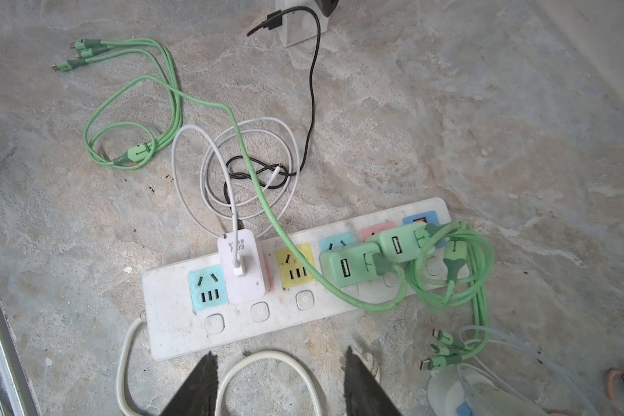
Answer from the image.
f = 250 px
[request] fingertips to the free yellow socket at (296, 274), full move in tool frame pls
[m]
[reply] right 0.018 m, down 0.053 m, forward 0.127 m
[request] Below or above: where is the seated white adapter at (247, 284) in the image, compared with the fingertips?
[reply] above
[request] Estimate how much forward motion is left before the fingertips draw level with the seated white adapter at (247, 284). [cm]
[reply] 8.4 cm
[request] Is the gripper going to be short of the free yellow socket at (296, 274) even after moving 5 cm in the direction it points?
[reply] yes
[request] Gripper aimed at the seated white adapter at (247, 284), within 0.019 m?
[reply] no
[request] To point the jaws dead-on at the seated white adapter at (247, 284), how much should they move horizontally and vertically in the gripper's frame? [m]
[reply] left 0.022 m, down 0.029 m
